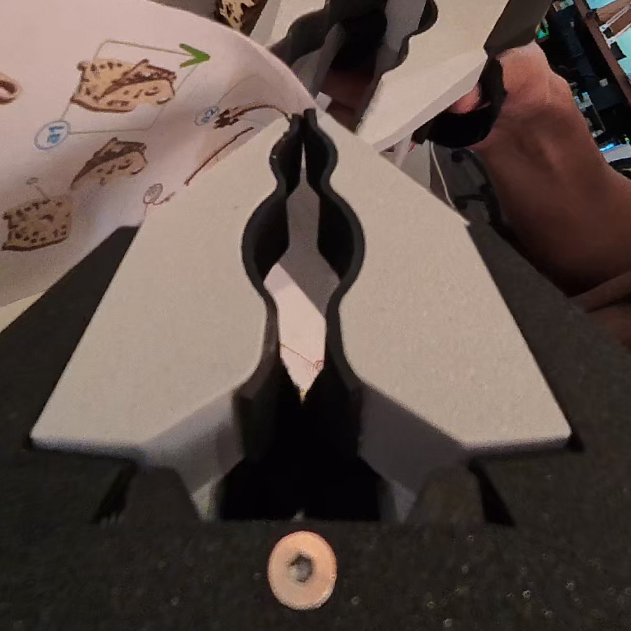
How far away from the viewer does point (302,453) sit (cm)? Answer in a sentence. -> The camera is 21.2 cm from point (302,453).
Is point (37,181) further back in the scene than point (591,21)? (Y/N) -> N
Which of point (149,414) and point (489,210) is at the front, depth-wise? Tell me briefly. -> Closer: point (149,414)
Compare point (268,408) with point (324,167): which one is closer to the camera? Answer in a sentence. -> Point (268,408) is the nearer one.
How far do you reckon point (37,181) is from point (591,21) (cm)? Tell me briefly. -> roughly 274.2 cm
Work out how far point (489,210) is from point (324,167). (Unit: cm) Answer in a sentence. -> My estimate is 46.0 cm.
